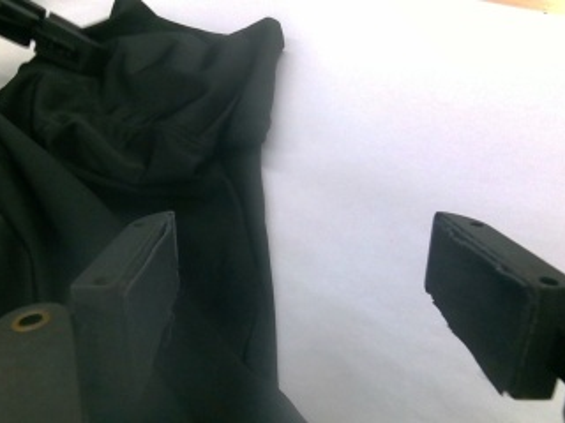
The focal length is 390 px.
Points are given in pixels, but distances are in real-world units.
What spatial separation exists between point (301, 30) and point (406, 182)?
0.164 metres

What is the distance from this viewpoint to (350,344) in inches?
5.93

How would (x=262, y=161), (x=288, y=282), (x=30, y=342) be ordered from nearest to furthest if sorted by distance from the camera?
(x=30, y=342), (x=288, y=282), (x=262, y=161)

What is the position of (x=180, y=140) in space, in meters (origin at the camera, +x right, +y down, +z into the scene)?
(-0.057, -0.040, 0.212)

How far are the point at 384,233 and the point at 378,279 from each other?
24 millimetres

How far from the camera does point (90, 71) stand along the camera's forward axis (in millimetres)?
271

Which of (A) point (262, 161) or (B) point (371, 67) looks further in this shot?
(B) point (371, 67)

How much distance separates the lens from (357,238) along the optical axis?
17.9 centimetres

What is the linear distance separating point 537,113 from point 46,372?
256mm

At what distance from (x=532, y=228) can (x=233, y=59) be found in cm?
19.5

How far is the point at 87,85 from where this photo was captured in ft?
0.876

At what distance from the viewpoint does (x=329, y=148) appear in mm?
215

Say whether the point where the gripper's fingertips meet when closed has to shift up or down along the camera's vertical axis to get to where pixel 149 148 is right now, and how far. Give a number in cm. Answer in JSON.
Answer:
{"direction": "up", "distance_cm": 4.2}

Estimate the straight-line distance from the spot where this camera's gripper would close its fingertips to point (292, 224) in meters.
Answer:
0.073

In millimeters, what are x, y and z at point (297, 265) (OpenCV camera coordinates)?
(7, 24, 173)

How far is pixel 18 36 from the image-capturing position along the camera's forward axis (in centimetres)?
26.2

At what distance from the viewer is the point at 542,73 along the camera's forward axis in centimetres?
24.2

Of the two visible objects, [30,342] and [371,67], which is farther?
[371,67]

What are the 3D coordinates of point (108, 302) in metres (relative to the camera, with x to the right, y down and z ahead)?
(-0.029, 0.015, 0.062)

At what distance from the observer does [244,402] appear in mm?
126

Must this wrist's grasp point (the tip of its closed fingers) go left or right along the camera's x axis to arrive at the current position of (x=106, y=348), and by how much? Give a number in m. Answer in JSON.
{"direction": "left", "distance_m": 0.032}

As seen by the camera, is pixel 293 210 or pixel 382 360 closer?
pixel 382 360

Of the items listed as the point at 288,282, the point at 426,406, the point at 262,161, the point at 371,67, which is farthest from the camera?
the point at 371,67

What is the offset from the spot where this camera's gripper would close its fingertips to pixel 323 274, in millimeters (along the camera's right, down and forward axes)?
(14, 21, 57)

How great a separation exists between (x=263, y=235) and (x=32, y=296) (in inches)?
4.33

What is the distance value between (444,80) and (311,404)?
0.680 feet

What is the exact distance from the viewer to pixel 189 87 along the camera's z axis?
24.0cm
